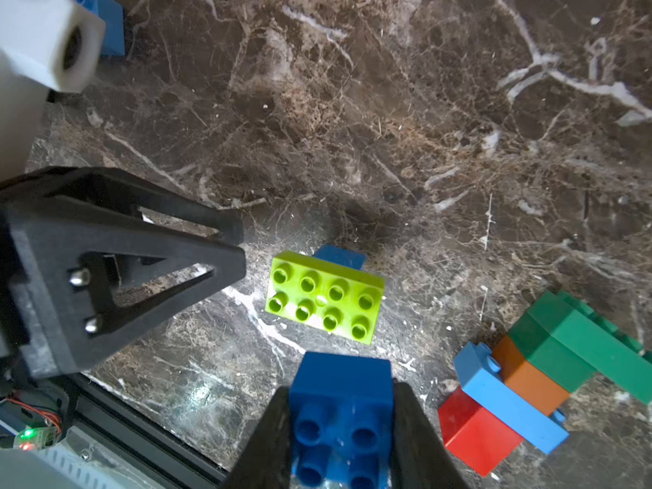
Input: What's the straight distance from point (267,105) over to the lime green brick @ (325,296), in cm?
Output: about 13.6 centimeters
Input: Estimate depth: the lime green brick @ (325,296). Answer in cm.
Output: about 15.2 centimeters
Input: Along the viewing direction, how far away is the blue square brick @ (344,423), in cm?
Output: about 8.2 centimeters
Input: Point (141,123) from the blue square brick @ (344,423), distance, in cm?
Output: about 25.3 centimeters
